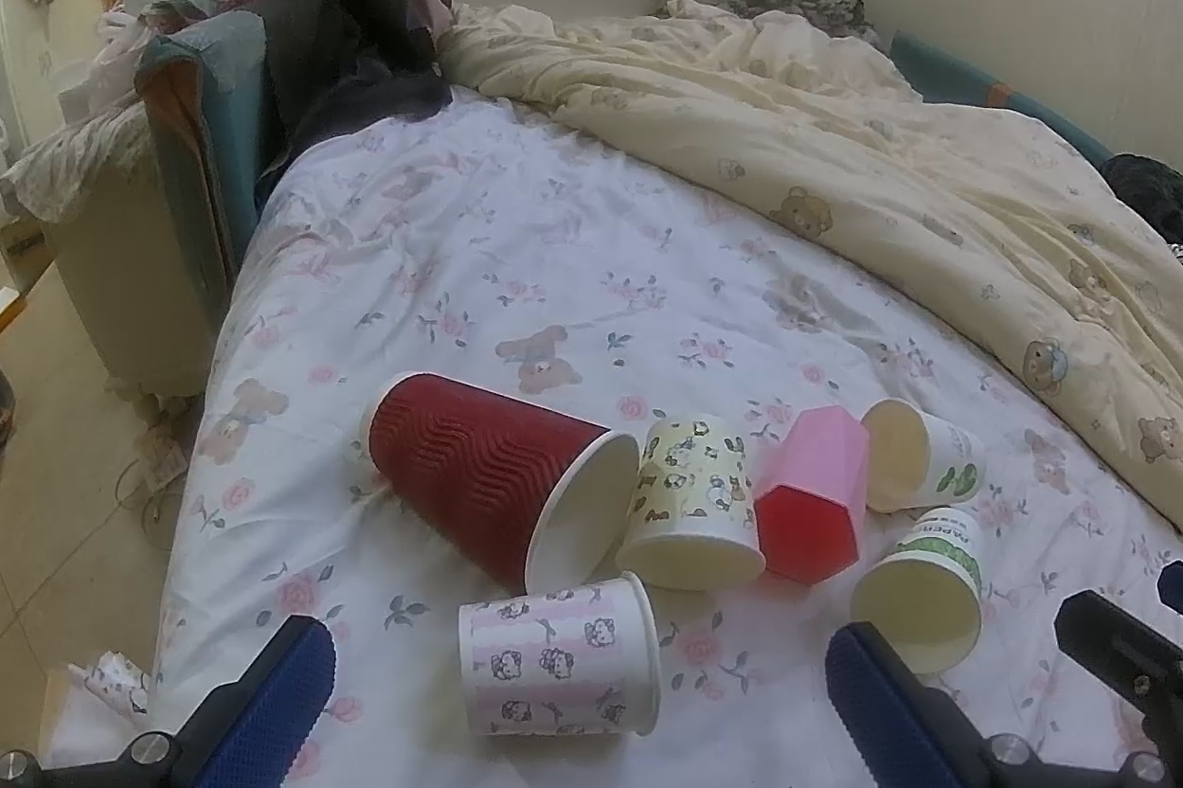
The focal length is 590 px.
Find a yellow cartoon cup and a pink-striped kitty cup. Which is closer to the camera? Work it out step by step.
Yellow cartoon cup: at (694, 504), depth ≈ 25.4 cm
Pink-striped kitty cup: at (559, 670), depth ≈ 20.1 cm
Depths: 20.1 < 25.4
Closer to the camera: pink-striped kitty cup
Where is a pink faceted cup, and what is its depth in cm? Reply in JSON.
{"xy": [813, 494], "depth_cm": 27.2}
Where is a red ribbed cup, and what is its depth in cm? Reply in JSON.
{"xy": [481, 466], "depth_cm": 25.0}
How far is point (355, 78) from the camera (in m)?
0.797
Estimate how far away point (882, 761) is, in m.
0.080
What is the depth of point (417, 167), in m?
0.555
